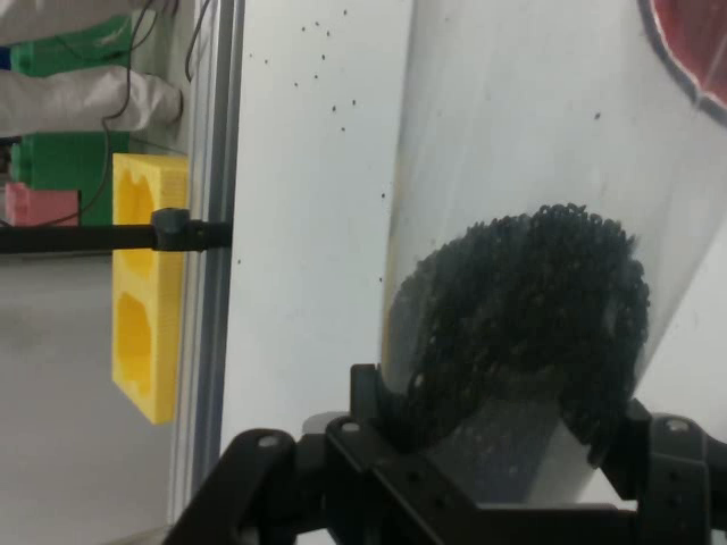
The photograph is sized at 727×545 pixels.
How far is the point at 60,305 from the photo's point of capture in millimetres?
1661

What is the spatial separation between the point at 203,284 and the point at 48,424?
59.3 cm

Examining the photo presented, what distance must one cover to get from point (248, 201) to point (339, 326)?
0.151 m

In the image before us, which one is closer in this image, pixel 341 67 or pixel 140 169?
pixel 341 67

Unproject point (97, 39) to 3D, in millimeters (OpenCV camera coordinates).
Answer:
(-768, -676, 2002)

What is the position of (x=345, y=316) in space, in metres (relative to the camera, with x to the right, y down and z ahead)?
(-0.012, 0.029, 0.458)

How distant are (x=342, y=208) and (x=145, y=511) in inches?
26.19

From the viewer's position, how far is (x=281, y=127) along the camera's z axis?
50.7 cm

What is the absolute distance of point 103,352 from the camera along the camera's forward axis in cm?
143.0

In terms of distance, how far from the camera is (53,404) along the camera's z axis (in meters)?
1.199

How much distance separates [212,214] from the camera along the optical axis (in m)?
0.712

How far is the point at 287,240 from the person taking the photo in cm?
51.0

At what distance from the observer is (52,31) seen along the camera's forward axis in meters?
1.793

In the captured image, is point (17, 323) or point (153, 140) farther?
point (153, 140)

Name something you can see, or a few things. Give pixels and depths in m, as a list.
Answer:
- yellow block (145, 283): 0.786 m

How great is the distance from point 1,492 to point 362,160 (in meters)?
0.812

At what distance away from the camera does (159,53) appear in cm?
204.3

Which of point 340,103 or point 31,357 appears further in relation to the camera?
point 31,357
